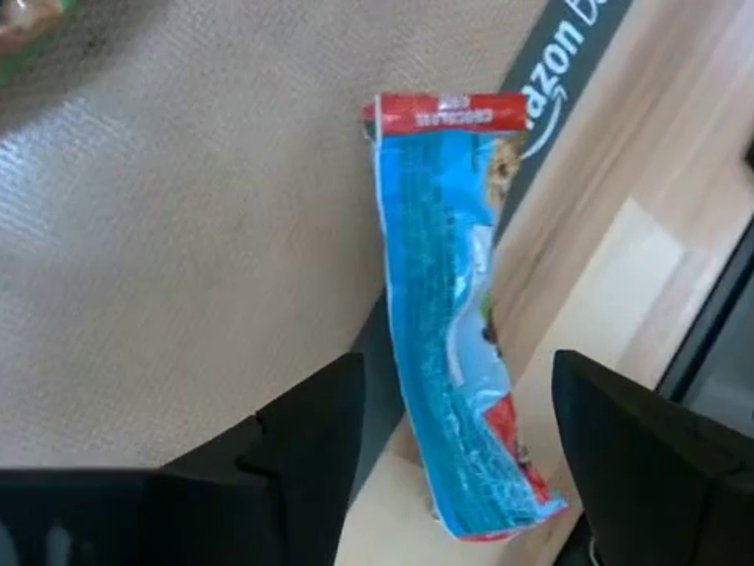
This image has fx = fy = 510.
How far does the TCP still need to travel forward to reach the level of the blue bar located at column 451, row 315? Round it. Approximately 0.02 m.
